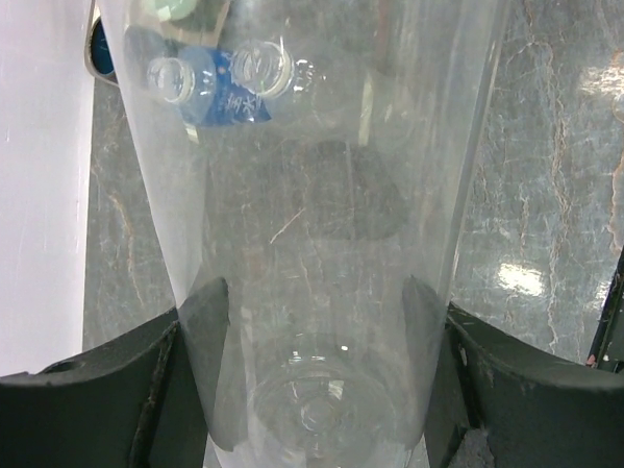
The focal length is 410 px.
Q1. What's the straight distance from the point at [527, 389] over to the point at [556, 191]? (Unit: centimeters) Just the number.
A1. 31.5

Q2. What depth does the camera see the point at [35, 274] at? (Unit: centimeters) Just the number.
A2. 65.6

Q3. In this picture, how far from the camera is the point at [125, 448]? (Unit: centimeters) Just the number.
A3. 7.2

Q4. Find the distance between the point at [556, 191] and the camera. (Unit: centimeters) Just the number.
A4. 32.4

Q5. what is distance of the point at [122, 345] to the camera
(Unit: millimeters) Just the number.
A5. 85

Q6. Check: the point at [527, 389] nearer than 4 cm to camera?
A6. nope

